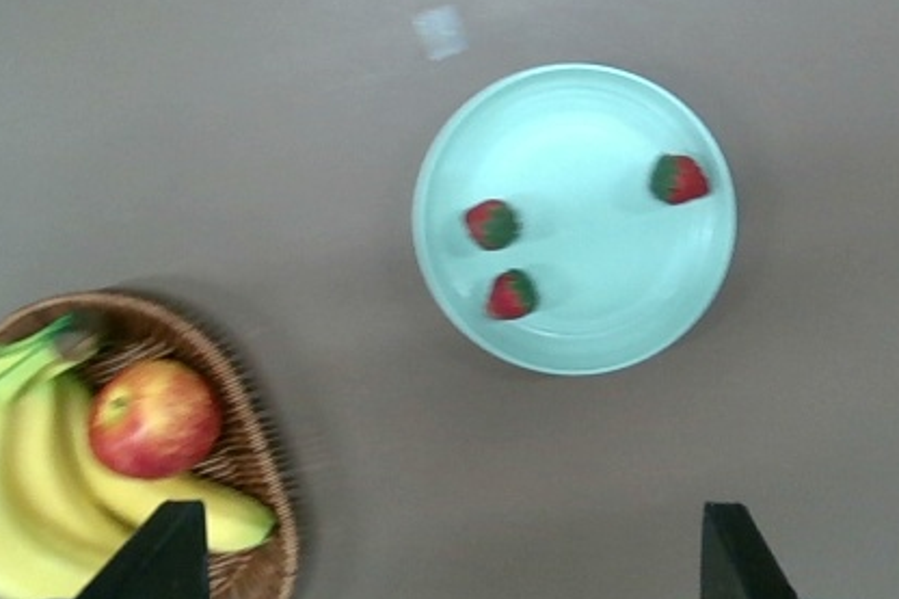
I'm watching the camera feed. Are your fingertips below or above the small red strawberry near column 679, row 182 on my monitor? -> below
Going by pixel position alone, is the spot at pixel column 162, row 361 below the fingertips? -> no
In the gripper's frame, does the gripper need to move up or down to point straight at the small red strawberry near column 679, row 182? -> up
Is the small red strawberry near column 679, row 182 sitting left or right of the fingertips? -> right
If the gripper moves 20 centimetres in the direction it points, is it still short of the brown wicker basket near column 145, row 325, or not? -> yes
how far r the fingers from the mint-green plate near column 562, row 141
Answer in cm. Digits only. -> 38.6
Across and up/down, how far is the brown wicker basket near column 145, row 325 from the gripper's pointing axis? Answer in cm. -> left by 22.8, down by 5.0
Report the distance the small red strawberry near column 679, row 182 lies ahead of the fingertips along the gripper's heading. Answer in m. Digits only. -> 0.352
